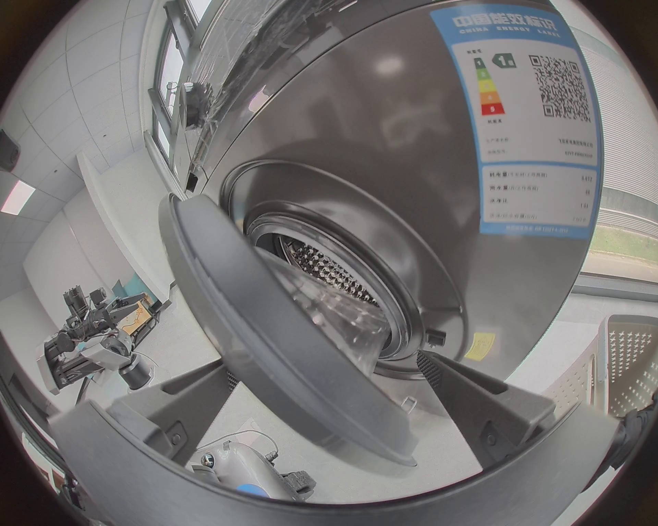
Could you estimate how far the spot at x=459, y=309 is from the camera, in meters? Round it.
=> The spot at x=459, y=309 sits 0.12 meters from the camera.
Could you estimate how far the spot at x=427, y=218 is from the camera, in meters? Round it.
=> The spot at x=427, y=218 sits 0.09 meters from the camera.
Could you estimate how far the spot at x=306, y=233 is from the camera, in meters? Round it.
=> The spot at x=306, y=233 sits 0.18 meters from the camera.
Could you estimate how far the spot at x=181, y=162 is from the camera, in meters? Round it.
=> The spot at x=181, y=162 sits 0.25 meters from the camera.
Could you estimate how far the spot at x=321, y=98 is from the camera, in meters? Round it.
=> The spot at x=321, y=98 sits 0.08 meters from the camera.
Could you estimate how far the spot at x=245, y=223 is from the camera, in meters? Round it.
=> The spot at x=245, y=223 sits 0.25 meters from the camera.
